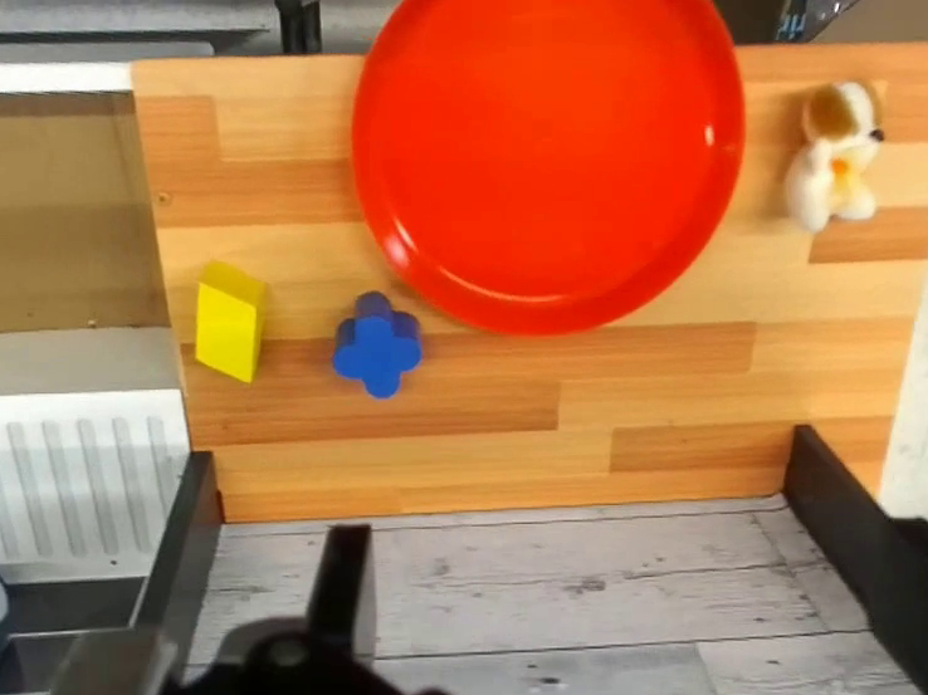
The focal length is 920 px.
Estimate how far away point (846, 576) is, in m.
0.456
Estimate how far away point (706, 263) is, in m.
0.472
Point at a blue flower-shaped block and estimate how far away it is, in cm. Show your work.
Position in the image: (377, 350)
Edge pixels: (355, 381), (401, 312)
Apparent size = sqrt((401 - 355)^2 + (381 - 312)^2) = 83 px
True size ≈ 4.0 cm
Distance = focal length * true size / apparent size = 920 * 4.0 / 83 = 44.3 cm
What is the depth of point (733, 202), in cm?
45.8
